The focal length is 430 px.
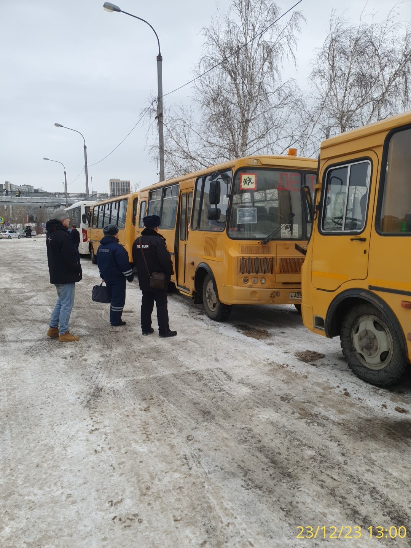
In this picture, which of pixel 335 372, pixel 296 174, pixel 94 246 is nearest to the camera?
pixel 335 372

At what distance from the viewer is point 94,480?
285 cm

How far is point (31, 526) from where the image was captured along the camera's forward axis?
2.44 m

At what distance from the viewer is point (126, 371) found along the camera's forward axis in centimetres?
500

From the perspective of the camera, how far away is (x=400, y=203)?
400cm

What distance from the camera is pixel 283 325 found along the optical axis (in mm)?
7473

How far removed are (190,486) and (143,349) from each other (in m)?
3.24

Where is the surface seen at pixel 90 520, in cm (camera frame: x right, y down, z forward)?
(-67, 143, 248)

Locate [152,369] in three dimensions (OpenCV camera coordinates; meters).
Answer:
(-0.64, 1.13, 5.09)

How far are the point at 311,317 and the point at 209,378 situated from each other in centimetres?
152

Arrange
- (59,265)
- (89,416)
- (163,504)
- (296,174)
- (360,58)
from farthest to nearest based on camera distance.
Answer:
(360,58)
(296,174)
(59,265)
(89,416)
(163,504)

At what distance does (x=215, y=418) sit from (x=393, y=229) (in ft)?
7.93

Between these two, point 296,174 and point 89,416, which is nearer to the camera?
point 89,416

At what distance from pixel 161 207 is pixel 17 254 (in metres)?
18.7

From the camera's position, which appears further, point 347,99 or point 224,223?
point 347,99

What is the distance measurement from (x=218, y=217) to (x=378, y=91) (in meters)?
12.9

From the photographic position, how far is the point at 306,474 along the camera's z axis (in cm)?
294

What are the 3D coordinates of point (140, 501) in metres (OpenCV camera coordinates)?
(-0.40, 1.40, 2.64)

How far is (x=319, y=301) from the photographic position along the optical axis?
5160 millimetres

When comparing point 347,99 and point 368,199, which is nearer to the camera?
point 368,199

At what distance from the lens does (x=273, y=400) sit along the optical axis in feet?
13.7

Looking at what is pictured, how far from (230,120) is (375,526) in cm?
1719

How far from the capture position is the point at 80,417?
3799mm
